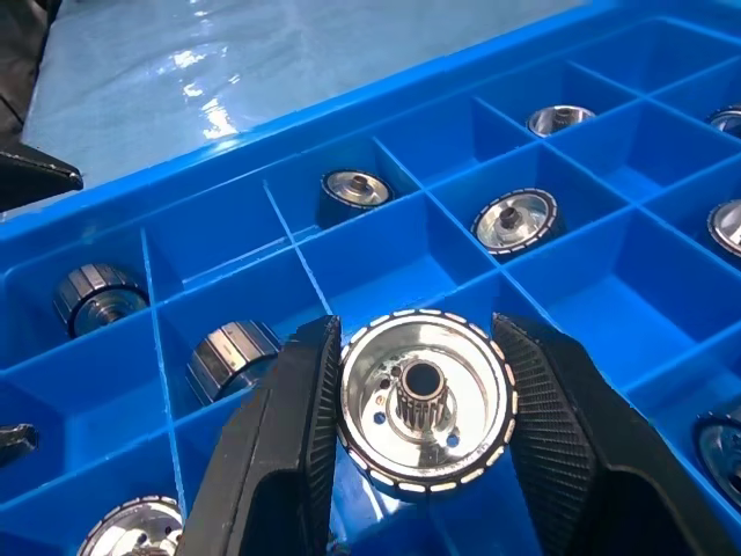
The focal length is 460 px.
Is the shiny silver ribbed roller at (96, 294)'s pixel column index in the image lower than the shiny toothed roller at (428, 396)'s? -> Yes
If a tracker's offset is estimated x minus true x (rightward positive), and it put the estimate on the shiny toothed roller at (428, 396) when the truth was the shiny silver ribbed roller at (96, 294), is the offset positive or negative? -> Positive
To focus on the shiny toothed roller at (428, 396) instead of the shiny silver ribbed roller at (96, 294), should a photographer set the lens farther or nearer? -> Nearer
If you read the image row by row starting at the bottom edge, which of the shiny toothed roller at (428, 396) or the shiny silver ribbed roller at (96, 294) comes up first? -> The shiny toothed roller
